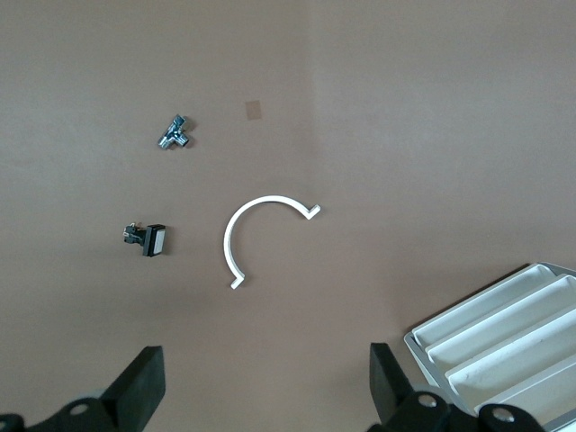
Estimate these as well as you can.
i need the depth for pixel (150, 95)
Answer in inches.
22.0 in
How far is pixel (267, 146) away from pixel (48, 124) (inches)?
14.0 in
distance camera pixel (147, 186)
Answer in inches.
22.7 in
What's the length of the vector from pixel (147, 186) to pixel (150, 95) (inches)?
5.8 in
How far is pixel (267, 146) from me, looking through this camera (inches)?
22.6 in
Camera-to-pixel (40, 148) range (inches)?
22.2 in
